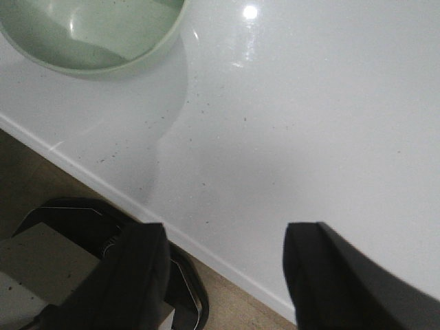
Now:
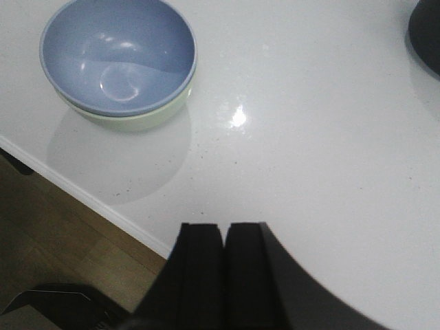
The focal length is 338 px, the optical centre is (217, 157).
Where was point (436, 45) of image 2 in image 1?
out of view
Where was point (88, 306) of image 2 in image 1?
[100, 221]
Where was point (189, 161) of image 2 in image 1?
[187, 117]
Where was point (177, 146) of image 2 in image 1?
[171, 96]
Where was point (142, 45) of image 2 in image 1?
out of view
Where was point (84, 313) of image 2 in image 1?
[97, 227]
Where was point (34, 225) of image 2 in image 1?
hidden
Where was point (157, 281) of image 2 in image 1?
on the gripper
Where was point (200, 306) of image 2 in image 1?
on the gripper
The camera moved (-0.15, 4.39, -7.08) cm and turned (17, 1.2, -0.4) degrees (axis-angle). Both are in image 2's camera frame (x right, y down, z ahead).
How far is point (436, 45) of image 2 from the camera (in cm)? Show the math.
Match in image 1: out of view, so can't triangulate
Estimated depth ≈ 38.1 cm
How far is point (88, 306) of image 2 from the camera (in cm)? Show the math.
Match in image 1: (100, 221)
Lens distortion: small
With the camera's turn undone = (100, 221) rotated by (-17, -1.2, 0.4) degrees = (78, 335)
Parallax in y = 335 - 306 = 29 px
Pixels from centre = 335 - 157 = 178 px
Depth = (focal length · move down - pixels from centre · move ahead) / parallax = (338 · 4.39 - 178 · (-7.08)) / 29 = (1483.82 - (-1260.24)) / 29 = 2744.06 / 29 = 94.6 cm
